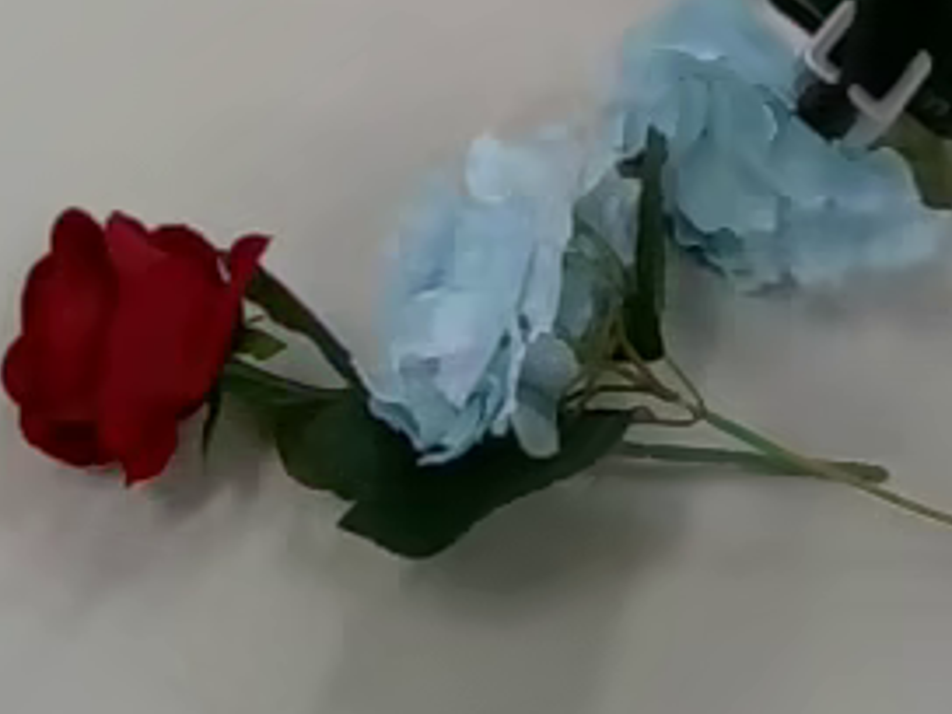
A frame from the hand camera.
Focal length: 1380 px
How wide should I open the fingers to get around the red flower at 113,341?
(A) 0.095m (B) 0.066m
(B)
